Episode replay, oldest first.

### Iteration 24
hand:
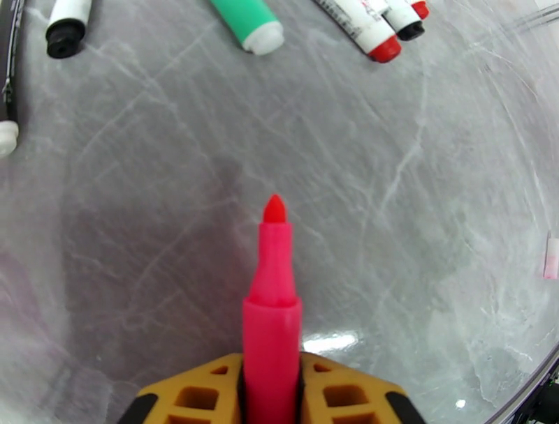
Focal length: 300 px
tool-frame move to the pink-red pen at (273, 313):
Left 0.2 centimeters, up 3.4 centimeters, back 0.9 centimeters.

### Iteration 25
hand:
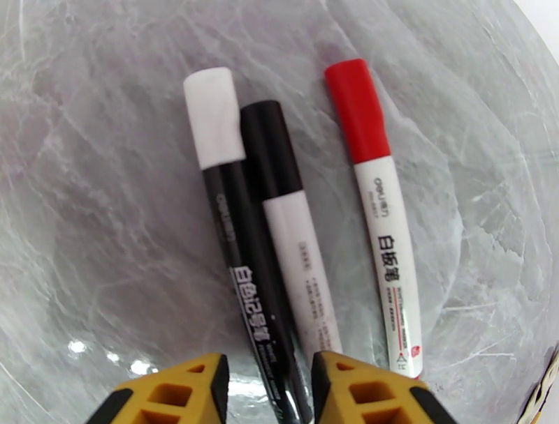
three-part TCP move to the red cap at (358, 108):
Right 2.8 centimeters, up 7.6 centimeters, forward 4.5 centimeters.
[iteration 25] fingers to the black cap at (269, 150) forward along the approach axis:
3.0 centimeters.

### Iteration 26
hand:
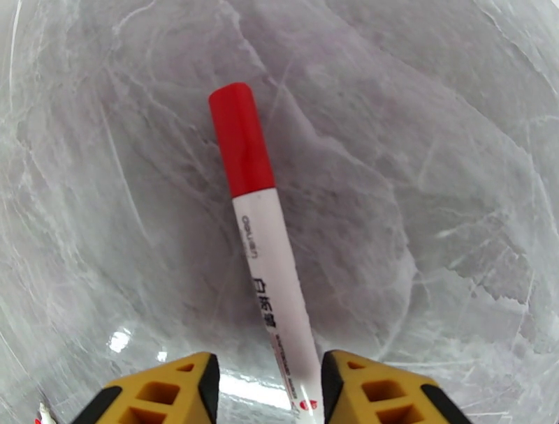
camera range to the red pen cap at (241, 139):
9.3 centimeters.

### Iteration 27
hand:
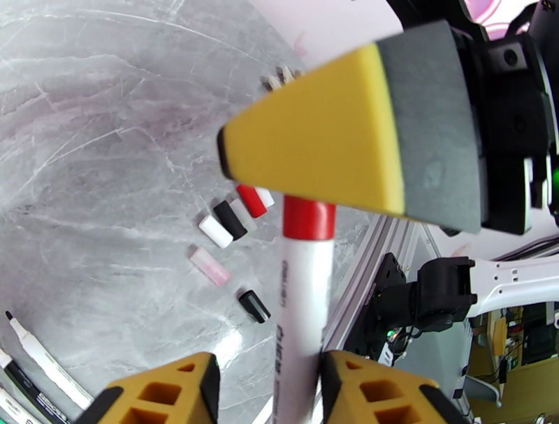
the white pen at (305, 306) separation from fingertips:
2.8 centimeters.
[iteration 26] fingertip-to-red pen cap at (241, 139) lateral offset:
Left 1.3 centimeters.
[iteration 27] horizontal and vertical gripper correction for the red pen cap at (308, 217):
Right 0.7 centimeters, up 5.1 centimeters.
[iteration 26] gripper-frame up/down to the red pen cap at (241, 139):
Up 6.5 centimeters.
